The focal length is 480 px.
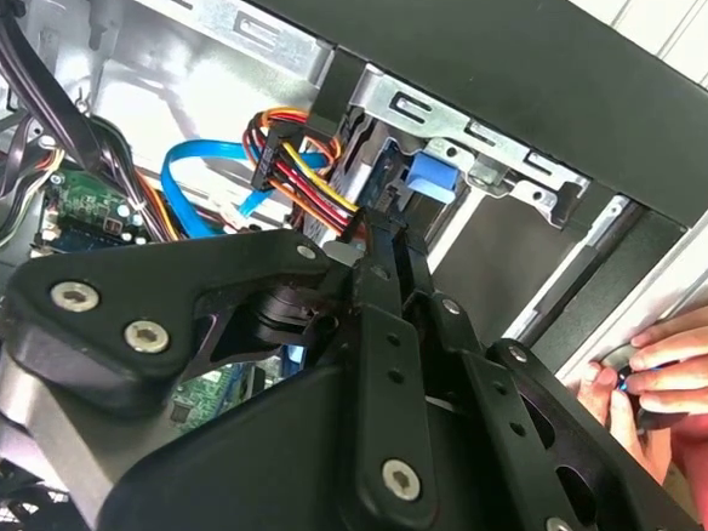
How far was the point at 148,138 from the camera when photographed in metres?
0.306

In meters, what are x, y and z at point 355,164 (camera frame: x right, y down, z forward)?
(0.001, -0.038, 0.183)

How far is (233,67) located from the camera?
287mm

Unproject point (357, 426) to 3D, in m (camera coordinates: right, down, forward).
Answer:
(0.000, 0.023, 0.069)

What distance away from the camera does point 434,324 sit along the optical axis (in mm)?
115

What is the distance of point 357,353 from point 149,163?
27.8 centimetres

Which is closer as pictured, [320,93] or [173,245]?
[173,245]

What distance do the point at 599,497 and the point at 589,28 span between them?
115mm

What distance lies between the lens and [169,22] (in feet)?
0.893

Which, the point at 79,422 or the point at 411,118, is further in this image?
the point at 411,118

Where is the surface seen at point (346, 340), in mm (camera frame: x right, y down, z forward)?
(-2, 14, 93)

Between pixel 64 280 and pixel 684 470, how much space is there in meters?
0.765

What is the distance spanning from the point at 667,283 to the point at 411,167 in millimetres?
338

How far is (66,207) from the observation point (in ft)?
1.015

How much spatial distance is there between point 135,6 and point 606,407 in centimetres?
45.8

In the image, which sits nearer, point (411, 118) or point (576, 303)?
point (411, 118)

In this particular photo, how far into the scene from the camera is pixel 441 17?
0.409 ft

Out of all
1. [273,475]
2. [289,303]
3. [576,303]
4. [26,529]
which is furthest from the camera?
[26,529]

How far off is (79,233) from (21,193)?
41mm

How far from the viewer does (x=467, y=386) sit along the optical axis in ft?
0.306

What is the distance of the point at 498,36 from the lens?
0.127 metres

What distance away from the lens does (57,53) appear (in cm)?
22.4

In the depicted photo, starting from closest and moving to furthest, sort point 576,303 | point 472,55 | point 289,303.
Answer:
point 289,303
point 472,55
point 576,303
